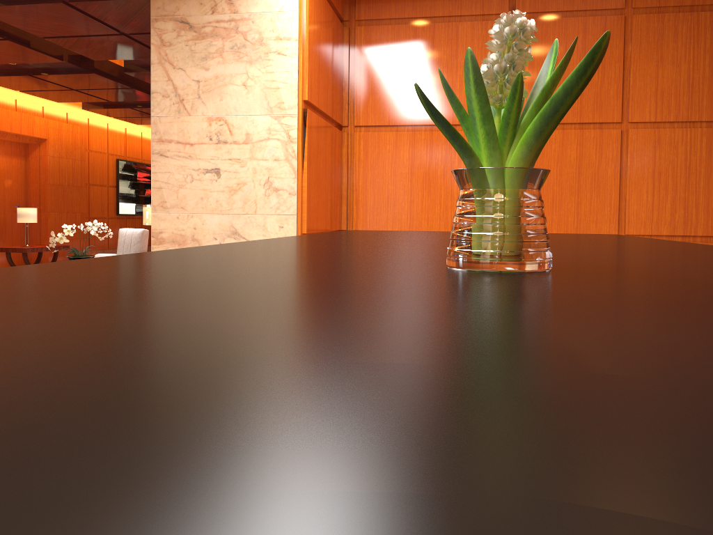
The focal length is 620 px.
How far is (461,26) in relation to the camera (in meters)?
4.56

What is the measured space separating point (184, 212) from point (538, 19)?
9.36ft

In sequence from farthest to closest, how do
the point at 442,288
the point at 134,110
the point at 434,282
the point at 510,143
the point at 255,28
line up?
the point at 134,110
the point at 255,28
the point at 510,143
the point at 434,282
the point at 442,288

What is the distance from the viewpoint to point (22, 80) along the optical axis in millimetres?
9801

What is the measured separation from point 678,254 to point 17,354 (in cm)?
93

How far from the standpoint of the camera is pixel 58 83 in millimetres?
10031

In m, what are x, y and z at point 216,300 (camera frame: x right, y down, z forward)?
(-0.08, 0.04, 0.37)

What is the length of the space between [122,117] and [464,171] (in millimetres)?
14201

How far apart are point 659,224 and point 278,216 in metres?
2.70

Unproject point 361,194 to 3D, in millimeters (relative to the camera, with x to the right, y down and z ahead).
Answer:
(35, -370, 4747)

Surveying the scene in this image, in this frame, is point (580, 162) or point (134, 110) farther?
point (134, 110)

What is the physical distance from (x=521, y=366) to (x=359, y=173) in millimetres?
4563

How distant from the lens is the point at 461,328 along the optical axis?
29 cm

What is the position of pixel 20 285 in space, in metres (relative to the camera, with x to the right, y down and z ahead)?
(-0.24, 0.03, 0.44)

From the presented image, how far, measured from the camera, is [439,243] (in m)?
1.22

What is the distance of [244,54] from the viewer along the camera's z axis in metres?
3.71

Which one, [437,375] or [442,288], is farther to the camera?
[442,288]

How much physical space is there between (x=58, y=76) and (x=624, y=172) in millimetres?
8479

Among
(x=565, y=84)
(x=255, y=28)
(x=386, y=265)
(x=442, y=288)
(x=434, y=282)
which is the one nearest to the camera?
(x=442, y=288)

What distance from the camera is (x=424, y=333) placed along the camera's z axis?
0.28 m

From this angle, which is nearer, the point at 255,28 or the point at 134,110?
the point at 255,28

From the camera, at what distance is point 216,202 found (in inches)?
149

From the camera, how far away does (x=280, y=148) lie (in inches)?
145
